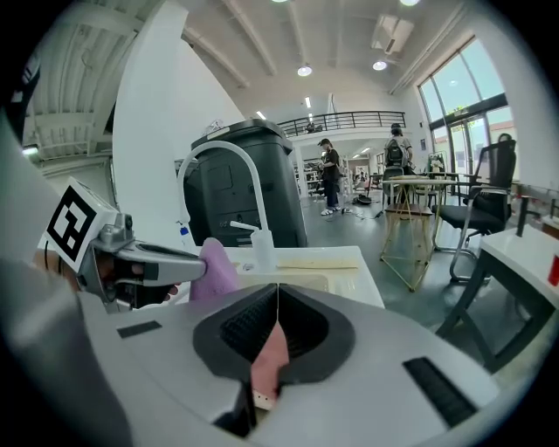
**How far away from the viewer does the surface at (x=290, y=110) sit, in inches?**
183.7 inches

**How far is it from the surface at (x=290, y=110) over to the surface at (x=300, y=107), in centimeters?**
46.2 centimeters

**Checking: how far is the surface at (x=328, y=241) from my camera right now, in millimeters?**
1637 millimeters

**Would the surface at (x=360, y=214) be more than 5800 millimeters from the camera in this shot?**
no

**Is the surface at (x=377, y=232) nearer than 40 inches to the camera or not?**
no

